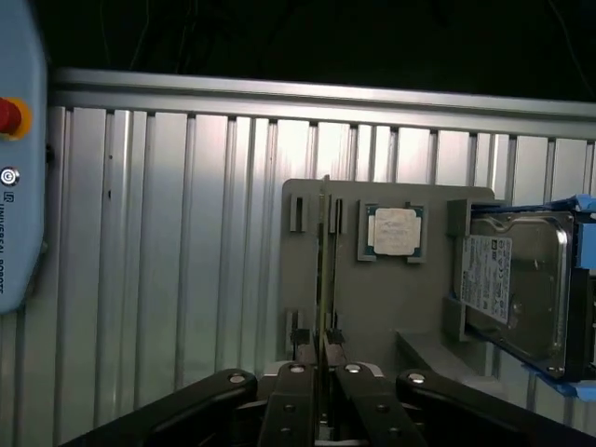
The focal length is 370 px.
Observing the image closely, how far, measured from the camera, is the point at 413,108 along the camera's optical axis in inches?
14.08

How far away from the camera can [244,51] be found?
3.724ft

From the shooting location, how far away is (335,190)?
350 millimetres

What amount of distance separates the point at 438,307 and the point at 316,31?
1052mm

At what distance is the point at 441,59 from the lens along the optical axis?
1167 millimetres

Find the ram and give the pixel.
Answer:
(322, 269)

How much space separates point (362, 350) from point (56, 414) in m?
0.304

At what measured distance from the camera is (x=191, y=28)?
3.727ft

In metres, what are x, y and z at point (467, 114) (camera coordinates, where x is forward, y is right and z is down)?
(0.359, 0.169, -0.112)

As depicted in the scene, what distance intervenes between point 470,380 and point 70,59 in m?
1.391

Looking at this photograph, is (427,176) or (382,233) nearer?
(382,233)

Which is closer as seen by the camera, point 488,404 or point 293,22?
point 488,404

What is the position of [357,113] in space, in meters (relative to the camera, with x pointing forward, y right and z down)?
(0.357, 0.058, -0.112)

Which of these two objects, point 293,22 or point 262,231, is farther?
point 293,22

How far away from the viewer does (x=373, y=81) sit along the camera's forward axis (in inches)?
45.27

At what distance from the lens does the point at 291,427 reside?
77 mm

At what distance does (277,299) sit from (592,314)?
0.241 metres

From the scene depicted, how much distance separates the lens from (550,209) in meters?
0.224
